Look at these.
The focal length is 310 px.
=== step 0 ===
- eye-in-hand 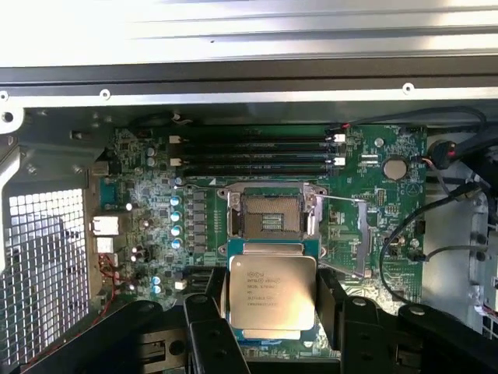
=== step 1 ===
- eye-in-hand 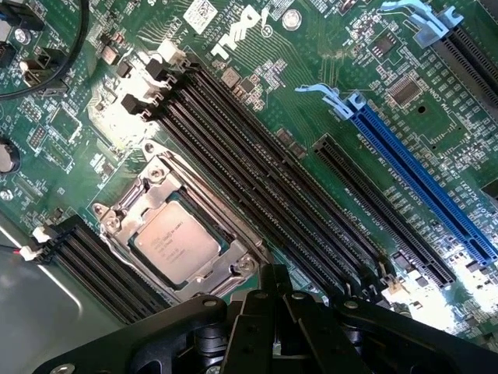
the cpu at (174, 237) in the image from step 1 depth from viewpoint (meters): 0.172
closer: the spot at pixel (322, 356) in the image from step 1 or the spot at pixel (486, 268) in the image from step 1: spot at pixel (322, 356) in the image from step 1
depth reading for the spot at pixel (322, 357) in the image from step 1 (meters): 0.072
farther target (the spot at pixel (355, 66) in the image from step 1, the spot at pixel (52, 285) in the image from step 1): spot at pixel (52, 285) in the image from step 1
